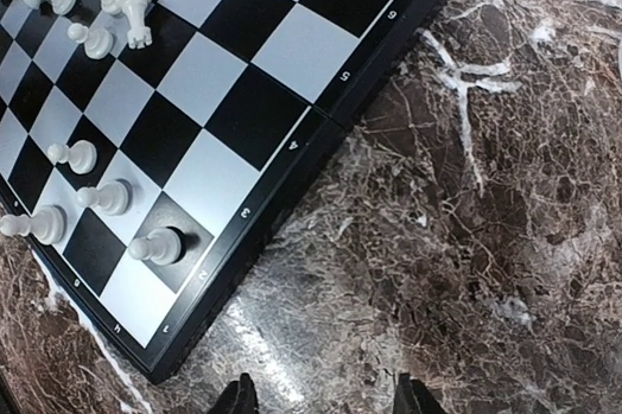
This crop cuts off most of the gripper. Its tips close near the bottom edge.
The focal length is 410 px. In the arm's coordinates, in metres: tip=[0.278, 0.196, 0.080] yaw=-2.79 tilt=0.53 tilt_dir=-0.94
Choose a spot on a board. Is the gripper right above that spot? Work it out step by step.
Board: pixel (283, 13)
Spot straight below the gripper: (353, 329)
Error right in the picture ≈ -0.025 m
Error up in the picture ≈ 0.130 m
Picture right, in the arm's axes = (cos(yaw), sin(yaw)) = (cos(-2.79), sin(-2.79)) = (-0.939, -0.344)
Picture up, in the arm's axes = (-sin(yaw), cos(yaw)) = (0.344, -0.939)
Move = error right × picture right + error up × picture up = -0.025 × (-0.939, -0.344) + 0.130 × (0.344, -0.939) = (0.068, -0.113) m
New position = tip + move = (0.278, 0.196) + (0.068, -0.113) = (0.346, 0.083) m
Distance to move = √(0.068² + (-0.113)²) = 0.132 m
Lined up (within 0.02 m)? 0.132 ≥ 0.02, so no
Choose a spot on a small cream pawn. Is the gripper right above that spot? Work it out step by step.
Small cream pawn: pixel (99, 40)
Spot straight below the gripper: (353, 329)
Error right in the picture ≈ -0.115 m
Error up in the picture ≈ 0.130 m
Picture right, in the arm's axes = (cos(yaw), sin(yaw)) = (cos(-2.79), sin(-2.79)) = (-0.939, -0.344)
Picture up, in the arm's axes = (-sin(yaw), cos(yaw)) = (0.344, -0.939)
Move = error right × picture right + error up × picture up = -0.115 × (-0.939, -0.344) + 0.130 × (0.344, -0.939) = (0.153, -0.083) m
New position = tip + move = (0.278, 0.196) + (0.153, -0.083) = (0.431, 0.113) m
Distance to move = √(0.153² + (-0.083)²) = 0.174 m
Lined up (within 0.02 m)? 0.174 ≥ 0.02, so no
